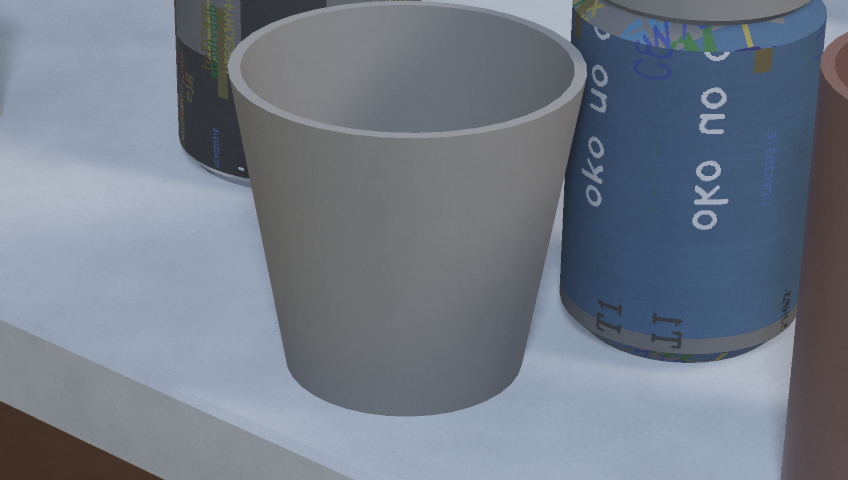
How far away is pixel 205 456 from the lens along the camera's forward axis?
599 mm

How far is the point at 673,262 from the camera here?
0.595 m

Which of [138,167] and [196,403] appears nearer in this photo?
[196,403]

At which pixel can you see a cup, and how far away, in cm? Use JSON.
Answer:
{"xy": [406, 216], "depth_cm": 55.3}

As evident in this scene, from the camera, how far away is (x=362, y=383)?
0.584 metres

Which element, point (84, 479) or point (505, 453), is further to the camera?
point (84, 479)

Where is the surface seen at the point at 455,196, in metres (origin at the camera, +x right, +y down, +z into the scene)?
(0.007, -0.010, 0.552)

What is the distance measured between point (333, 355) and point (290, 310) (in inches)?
0.63

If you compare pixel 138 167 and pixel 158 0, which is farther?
pixel 158 0

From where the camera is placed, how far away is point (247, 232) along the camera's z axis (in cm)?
67.9

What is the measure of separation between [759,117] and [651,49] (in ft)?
0.106

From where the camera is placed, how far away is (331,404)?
59.3 cm

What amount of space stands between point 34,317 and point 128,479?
111.4 cm

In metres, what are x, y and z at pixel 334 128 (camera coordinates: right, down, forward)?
(-0.021, -0.026, 0.544)

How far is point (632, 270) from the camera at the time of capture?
1.970ft

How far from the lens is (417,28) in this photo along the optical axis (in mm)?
617

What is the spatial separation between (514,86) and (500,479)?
108 mm

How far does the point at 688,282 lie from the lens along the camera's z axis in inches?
23.52
